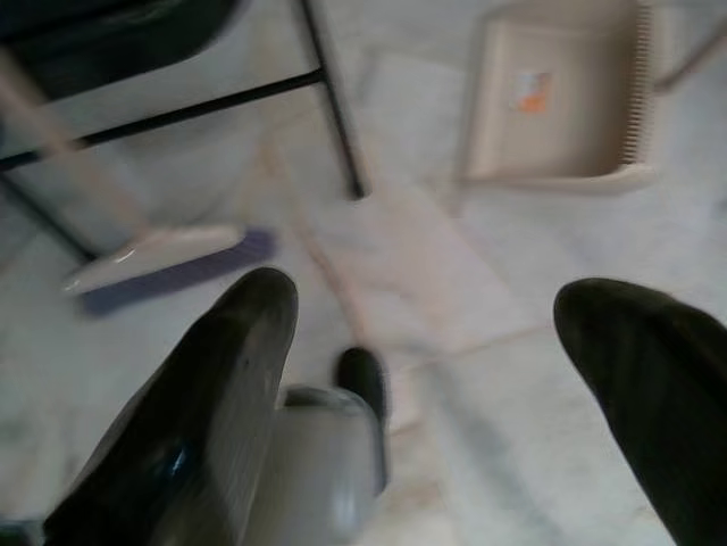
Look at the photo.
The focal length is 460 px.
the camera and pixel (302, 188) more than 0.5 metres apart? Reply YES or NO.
YES.

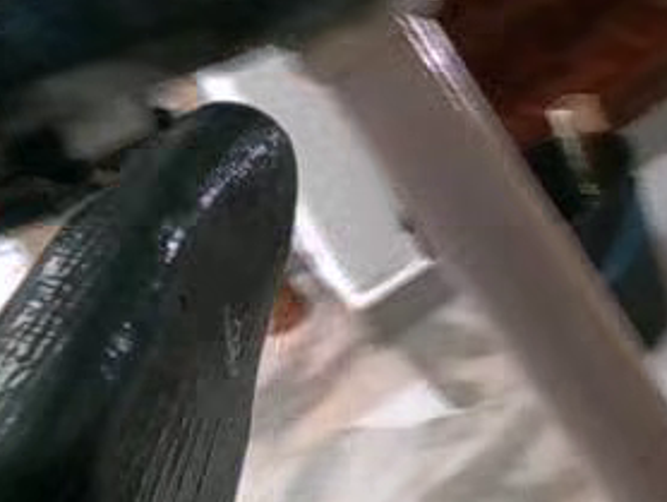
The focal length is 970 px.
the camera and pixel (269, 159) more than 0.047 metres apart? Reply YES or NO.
YES.

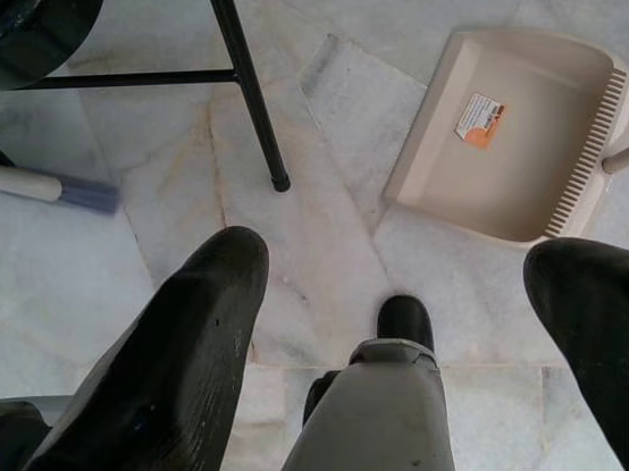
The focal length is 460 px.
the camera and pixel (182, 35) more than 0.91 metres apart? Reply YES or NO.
NO.

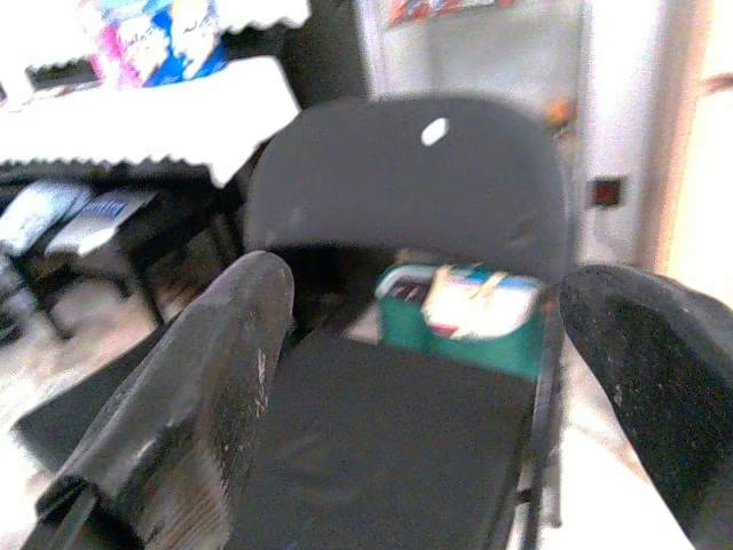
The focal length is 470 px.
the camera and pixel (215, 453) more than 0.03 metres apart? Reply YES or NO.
YES.

